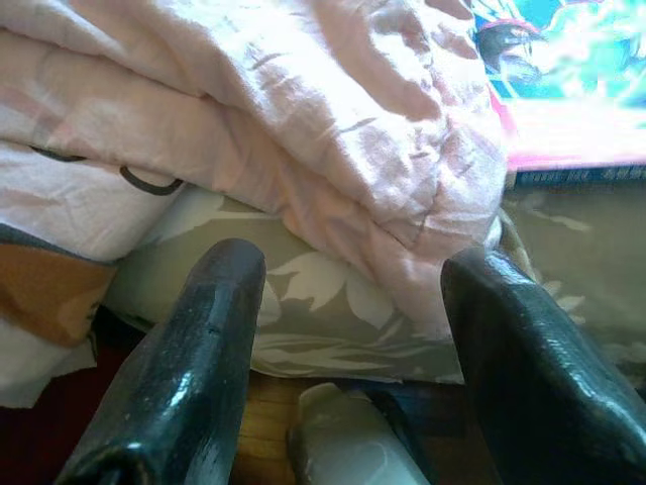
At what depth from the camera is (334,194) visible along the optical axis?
196 millimetres

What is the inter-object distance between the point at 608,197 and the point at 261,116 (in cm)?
20.5

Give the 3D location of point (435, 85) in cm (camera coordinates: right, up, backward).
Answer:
(5.8, 8.0, -20.7)

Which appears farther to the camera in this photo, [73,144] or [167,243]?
[167,243]

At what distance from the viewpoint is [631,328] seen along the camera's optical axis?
26.4 centimetres

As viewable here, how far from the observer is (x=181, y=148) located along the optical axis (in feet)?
0.704

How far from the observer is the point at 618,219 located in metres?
0.239

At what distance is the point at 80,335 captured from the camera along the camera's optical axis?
212mm

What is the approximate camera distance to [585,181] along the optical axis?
231 millimetres

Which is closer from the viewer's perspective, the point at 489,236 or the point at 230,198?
the point at 489,236

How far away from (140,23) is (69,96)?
52 millimetres

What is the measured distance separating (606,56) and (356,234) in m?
0.211

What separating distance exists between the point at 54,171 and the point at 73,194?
0.015 m

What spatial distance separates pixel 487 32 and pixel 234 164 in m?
0.181

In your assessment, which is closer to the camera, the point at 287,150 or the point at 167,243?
the point at 287,150

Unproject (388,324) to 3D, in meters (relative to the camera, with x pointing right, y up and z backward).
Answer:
(0.039, -0.049, -0.239)

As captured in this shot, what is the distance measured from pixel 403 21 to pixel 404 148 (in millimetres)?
80

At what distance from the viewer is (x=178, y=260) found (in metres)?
0.240

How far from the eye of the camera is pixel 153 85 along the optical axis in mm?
206

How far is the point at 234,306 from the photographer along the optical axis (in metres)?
0.071

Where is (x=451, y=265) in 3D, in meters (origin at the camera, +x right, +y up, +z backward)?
(0.031, -0.005, -0.096)
